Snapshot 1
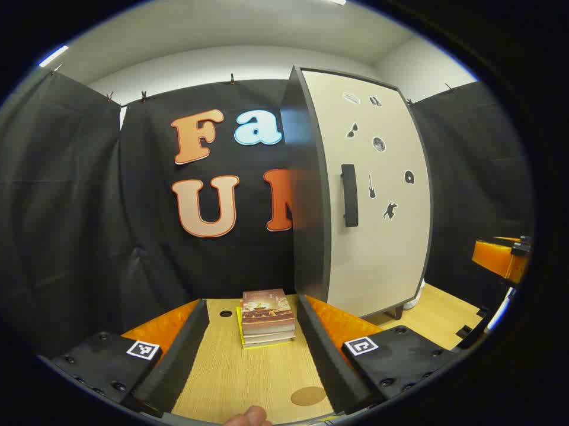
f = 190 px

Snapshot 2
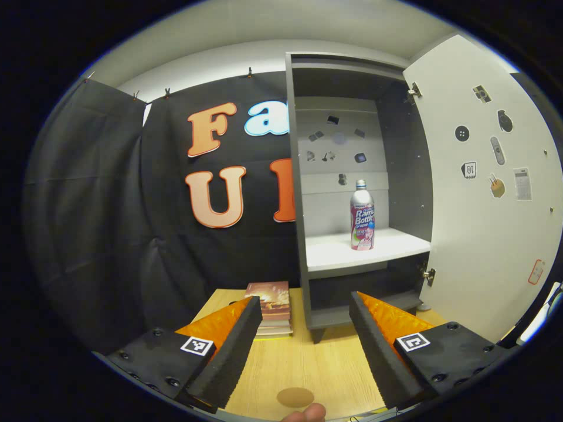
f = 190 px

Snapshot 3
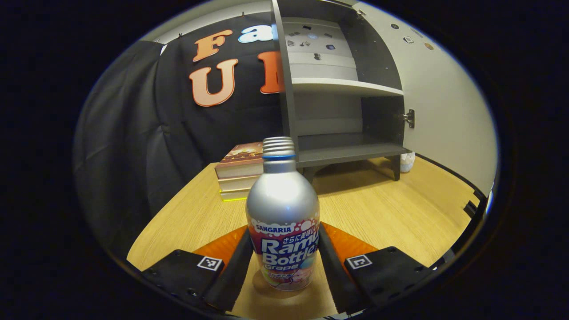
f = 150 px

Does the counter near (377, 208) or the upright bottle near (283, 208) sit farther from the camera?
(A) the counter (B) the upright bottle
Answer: (A) the counter
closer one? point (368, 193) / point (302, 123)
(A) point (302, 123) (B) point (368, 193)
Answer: (B) point (368, 193)
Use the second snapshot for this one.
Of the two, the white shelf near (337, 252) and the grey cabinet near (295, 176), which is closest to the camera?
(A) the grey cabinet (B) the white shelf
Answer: (A) the grey cabinet
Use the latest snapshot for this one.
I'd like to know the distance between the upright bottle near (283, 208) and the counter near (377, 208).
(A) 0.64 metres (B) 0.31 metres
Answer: (B) 0.31 metres
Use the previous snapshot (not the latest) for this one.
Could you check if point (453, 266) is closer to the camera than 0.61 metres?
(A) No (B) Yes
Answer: (B) Yes
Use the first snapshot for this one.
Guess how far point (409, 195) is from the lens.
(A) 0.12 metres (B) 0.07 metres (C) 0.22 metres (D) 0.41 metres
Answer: (D) 0.41 metres
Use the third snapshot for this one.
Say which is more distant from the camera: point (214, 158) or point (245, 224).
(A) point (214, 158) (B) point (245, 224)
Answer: (A) point (214, 158)
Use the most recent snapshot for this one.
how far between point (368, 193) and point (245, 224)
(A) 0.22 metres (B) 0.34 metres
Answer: (B) 0.34 metres
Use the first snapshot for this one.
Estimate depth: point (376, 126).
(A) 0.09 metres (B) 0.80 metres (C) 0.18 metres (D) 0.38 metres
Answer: (D) 0.38 metres
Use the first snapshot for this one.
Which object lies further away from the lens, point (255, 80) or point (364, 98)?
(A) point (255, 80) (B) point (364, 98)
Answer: (A) point (255, 80)
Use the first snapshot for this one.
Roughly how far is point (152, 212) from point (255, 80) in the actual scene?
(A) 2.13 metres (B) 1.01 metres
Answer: (B) 1.01 metres
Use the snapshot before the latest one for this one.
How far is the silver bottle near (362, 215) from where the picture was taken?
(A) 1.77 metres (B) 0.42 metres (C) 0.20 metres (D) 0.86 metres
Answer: (B) 0.42 metres
